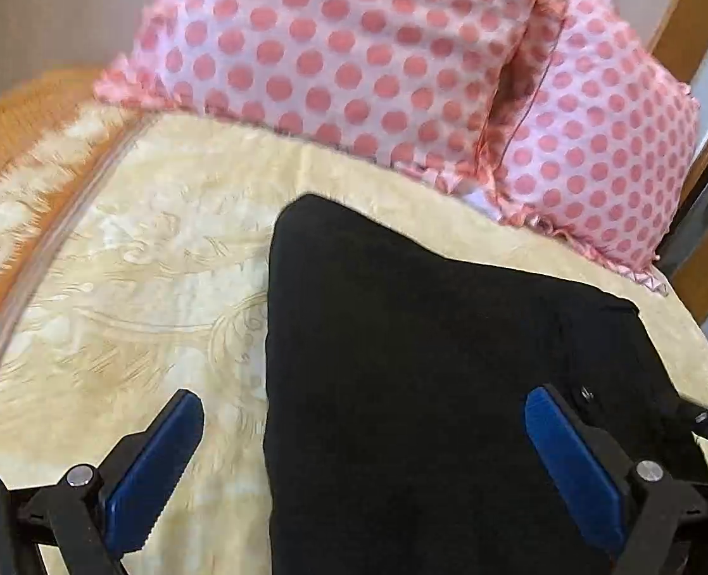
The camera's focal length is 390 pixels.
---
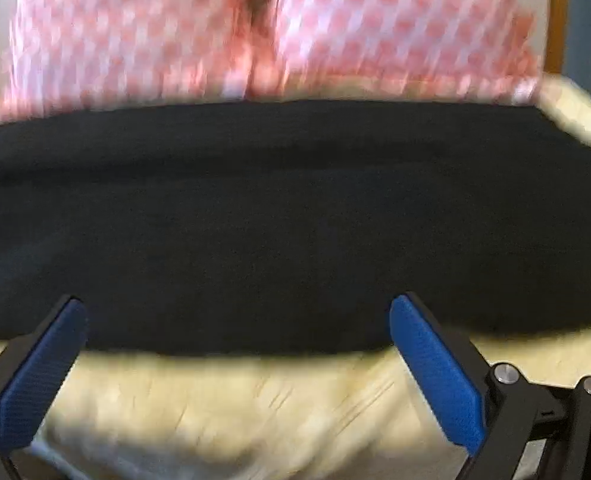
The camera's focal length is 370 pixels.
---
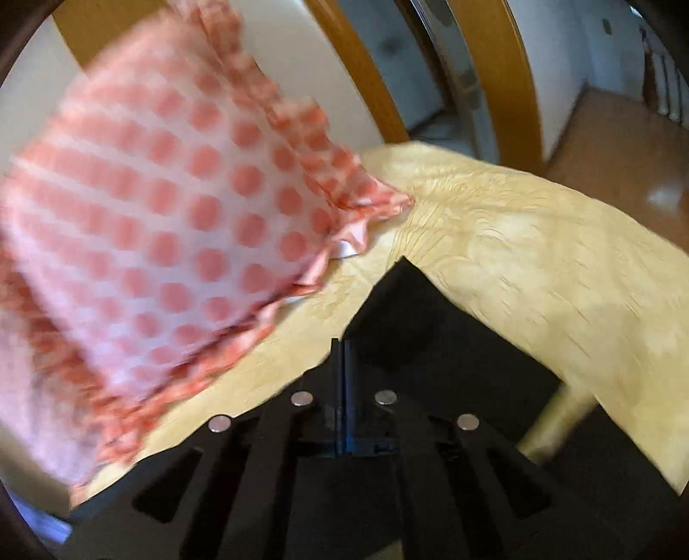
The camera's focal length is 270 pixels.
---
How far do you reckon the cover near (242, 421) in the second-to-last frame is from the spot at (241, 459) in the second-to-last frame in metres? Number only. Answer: 0.017
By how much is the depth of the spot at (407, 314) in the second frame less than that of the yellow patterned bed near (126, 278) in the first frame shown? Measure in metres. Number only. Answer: 0.086
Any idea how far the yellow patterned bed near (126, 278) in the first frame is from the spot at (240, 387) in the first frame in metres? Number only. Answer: 0.092
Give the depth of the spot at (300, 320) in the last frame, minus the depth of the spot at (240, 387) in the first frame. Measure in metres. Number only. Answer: 0.046
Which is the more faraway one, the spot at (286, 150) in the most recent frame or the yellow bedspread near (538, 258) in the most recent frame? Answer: spot at (286, 150) in the most recent frame
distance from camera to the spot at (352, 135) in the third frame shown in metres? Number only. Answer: 0.428
